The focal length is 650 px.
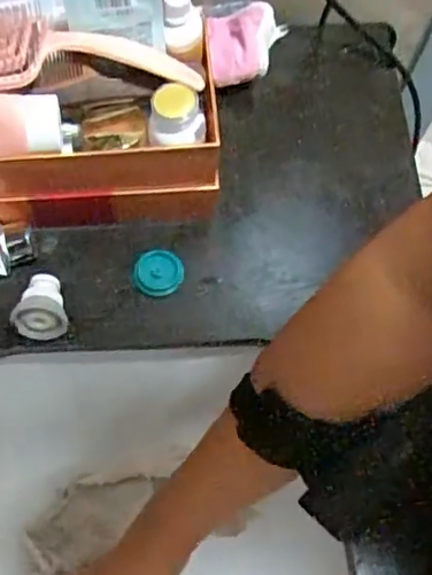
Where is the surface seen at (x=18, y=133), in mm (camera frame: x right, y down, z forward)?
(-149, -116, 478)

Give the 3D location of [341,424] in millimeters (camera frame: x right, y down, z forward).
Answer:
(73, 81, 399)

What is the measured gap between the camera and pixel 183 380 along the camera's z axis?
22.68 inches

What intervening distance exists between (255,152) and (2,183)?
25.1 cm

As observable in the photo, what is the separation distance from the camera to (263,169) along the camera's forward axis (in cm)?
63.6

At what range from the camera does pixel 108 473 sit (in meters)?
0.595

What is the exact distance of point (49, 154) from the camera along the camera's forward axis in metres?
0.479

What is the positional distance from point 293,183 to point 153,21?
21.9 cm

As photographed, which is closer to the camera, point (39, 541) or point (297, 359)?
point (297, 359)

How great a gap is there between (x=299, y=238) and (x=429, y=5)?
27.7cm

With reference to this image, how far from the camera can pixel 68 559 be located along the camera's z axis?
0.574 metres

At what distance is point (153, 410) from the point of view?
592mm

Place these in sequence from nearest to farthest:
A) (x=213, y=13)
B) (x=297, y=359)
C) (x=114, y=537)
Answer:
(x=297, y=359) < (x=114, y=537) < (x=213, y=13)

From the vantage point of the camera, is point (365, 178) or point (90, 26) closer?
point (90, 26)

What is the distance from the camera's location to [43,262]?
54.2 cm

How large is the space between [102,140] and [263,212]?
0.171m

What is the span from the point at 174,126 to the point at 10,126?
0.122m

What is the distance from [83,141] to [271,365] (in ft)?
0.826

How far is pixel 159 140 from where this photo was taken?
0.497m

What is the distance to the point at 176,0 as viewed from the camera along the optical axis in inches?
18.63

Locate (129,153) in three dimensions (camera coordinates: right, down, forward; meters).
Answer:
(-0.067, -0.101, 0.491)

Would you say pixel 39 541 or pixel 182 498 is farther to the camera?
pixel 39 541

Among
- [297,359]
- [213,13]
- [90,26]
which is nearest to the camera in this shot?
[297,359]
